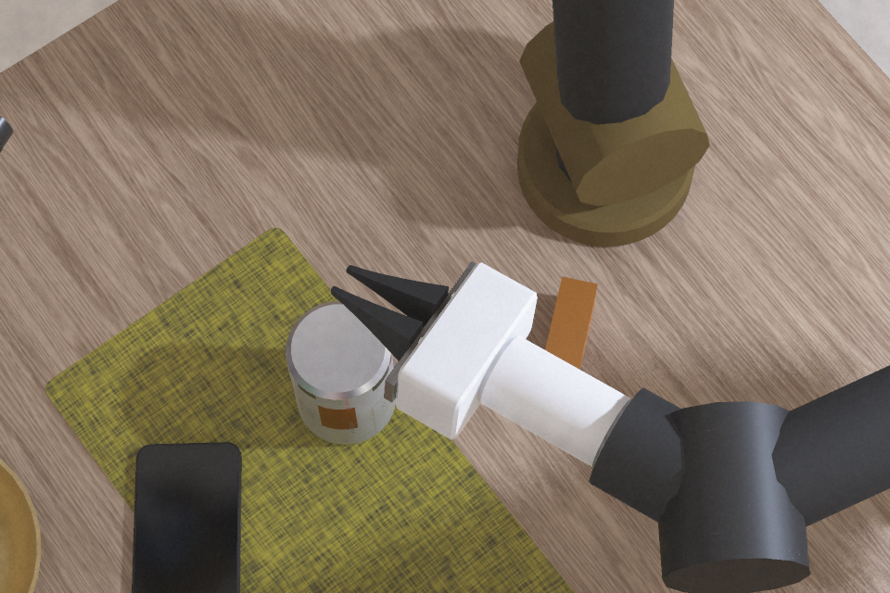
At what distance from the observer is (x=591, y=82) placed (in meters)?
1.381

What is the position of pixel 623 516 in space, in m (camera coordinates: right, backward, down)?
(0.130, -1.493, 0.161)

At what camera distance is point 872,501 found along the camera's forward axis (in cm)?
149.5

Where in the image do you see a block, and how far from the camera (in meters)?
(571, 320), 1.509 meters

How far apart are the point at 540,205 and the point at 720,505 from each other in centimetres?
53.0

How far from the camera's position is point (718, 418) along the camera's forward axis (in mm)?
1078

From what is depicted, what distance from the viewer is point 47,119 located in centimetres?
162.0

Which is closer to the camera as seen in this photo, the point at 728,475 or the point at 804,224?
the point at 728,475

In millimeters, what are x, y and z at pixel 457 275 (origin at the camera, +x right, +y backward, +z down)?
(10, -1566, -16)

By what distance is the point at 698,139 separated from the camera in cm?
146.3

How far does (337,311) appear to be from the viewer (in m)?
1.437

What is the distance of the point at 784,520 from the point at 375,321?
250 mm

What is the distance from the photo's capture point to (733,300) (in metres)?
1.555

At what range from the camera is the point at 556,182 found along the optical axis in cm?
155.5

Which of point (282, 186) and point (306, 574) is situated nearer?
point (306, 574)

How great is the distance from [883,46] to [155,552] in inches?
52.57

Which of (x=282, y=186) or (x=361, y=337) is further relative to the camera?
(x=282, y=186)

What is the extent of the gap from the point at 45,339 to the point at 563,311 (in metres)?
0.393
